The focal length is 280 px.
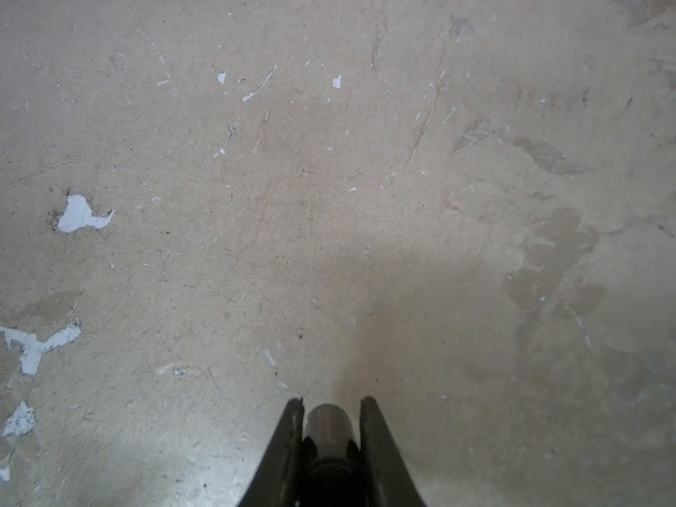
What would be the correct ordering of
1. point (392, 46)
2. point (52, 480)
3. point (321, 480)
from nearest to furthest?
1. point (321, 480)
2. point (52, 480)
3. point (392, 46)

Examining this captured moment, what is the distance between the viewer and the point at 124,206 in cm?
15.5

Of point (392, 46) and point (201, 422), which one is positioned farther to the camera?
point (392, 46)

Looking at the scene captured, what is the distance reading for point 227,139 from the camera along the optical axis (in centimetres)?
16.5

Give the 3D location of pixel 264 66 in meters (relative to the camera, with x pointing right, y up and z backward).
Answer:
(-0.046, 0.109, -0.176)

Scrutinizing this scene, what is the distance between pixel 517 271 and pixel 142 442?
0.648ft

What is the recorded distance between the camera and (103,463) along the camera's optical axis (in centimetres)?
12.8

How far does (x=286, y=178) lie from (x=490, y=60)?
5.59 inches

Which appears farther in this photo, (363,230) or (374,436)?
(363,230)

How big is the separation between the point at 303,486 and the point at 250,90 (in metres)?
0.185

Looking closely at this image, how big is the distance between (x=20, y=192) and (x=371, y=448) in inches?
8.84

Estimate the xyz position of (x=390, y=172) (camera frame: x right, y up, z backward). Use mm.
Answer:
(29, 42, -160)

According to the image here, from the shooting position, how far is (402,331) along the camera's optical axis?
14.1 centimetres

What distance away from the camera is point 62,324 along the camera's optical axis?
14.1 centimetres

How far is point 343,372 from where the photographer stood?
0.137 metres

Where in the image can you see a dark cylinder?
(328, 427)

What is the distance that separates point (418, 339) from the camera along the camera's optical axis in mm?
140

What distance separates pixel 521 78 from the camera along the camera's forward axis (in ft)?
0.571
